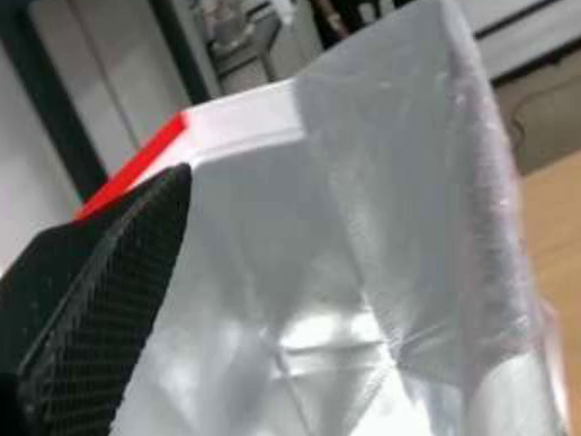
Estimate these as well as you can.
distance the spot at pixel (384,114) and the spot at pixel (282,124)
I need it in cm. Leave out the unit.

6.8

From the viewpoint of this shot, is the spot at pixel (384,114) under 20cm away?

No.

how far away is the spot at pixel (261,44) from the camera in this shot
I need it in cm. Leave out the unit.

182.7

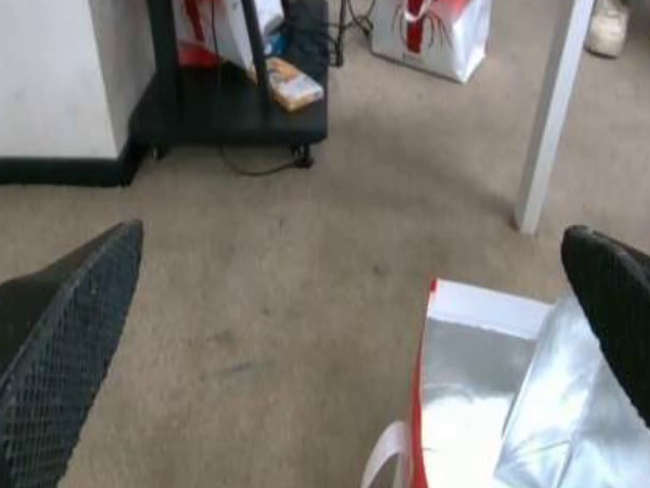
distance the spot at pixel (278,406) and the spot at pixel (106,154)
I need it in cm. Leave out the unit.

56.9

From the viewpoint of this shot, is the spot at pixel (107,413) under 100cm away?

Yes.

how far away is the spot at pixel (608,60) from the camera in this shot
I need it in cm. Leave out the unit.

152.5

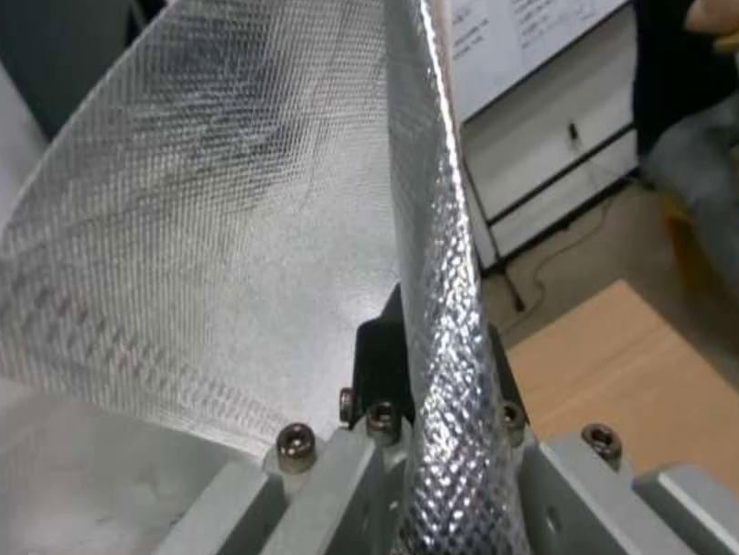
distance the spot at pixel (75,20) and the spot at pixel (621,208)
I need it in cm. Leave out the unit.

263.7

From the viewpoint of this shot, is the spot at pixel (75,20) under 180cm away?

Yes.

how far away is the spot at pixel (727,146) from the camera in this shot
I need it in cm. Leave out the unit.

129.7

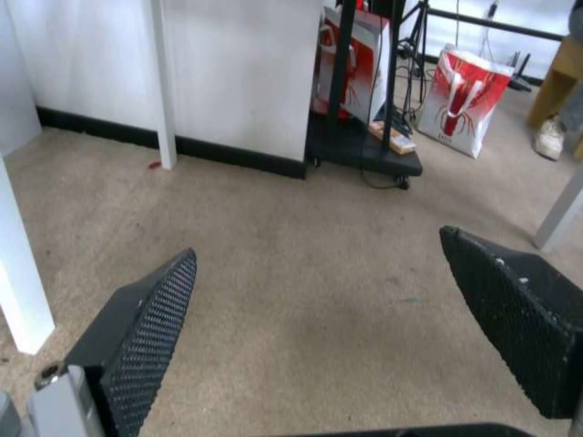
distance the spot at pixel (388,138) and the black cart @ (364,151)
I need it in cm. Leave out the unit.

9.9

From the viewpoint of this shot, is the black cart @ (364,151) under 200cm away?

Yes.

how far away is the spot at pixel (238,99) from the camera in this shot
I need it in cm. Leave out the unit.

91.0

